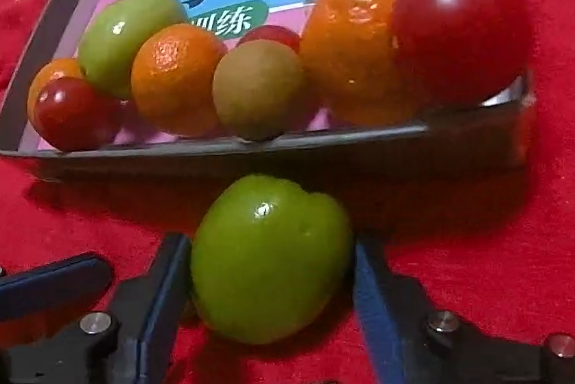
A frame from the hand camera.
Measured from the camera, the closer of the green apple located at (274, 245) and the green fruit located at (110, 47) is the green apple.
